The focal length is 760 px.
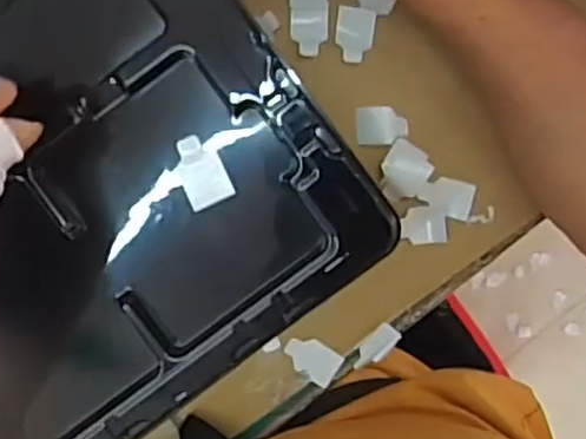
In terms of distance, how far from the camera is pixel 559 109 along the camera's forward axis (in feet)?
1.04

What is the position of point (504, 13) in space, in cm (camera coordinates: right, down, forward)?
(8.4, -8.2, 30.0)

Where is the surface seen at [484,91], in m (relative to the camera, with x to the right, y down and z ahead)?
(0.087, -0.058, 0.344)

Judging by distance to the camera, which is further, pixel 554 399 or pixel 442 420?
pixel 554 399

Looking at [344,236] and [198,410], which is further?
[198,410]

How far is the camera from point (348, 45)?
350 millimetres

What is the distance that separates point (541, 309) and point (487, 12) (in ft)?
2.64

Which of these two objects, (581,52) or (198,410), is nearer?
(581,52)

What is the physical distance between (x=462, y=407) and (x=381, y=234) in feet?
0.48

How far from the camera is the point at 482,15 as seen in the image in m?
0.30

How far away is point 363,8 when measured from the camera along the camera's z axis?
34.7cm

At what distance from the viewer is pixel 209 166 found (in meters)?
0.30

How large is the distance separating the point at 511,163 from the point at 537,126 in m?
0.03

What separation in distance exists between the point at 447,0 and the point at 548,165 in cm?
9.0

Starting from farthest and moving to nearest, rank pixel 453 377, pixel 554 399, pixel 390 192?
1. pixel 554 399
2. pixel 453 377
3. pixel 390 192

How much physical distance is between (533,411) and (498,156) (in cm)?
15.9

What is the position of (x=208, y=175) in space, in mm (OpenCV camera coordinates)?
(-33, -17, 299)

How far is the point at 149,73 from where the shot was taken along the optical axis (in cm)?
28.8

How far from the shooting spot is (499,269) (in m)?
1.02

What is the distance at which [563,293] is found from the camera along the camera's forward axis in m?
1.00

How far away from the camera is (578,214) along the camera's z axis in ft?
1.11

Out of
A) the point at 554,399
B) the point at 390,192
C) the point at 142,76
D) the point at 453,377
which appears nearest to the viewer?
the point at 142,76

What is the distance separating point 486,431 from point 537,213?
0.11 metres
